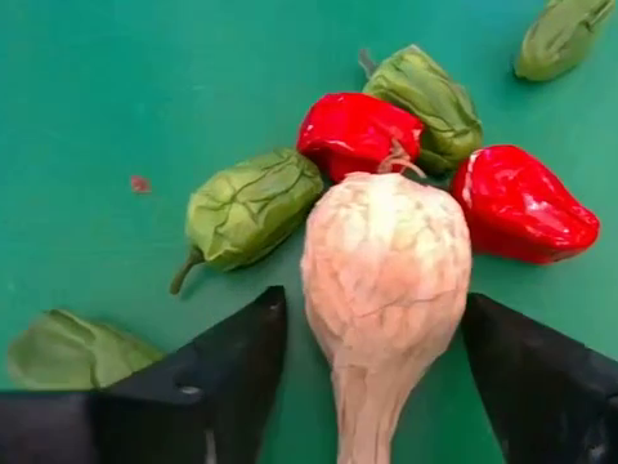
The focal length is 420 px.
The spot at (x=70, y=121) is at a depth of 13.9 centimetres.
The camera is separated from the spot at (x=305, y=266) by 9.5 centimetres.
The spot at (x=395, y=405) is at a depth of 9.0 centimetres.
The offset in depth of the spot at (x=388, y=31) relative to the spot at (x=403, y=204) is 6.6 centimetres.
The depth of the spot at (x=152, y=66) is 14.8 centimetres.
A string stretched from the spot at (x=70, y=121) to the spot at (x=395, y=405) would measure 13.0 centimetres.
Measured from the camera, the spot at (x=146, y=63) is 14.8 centimetres away.
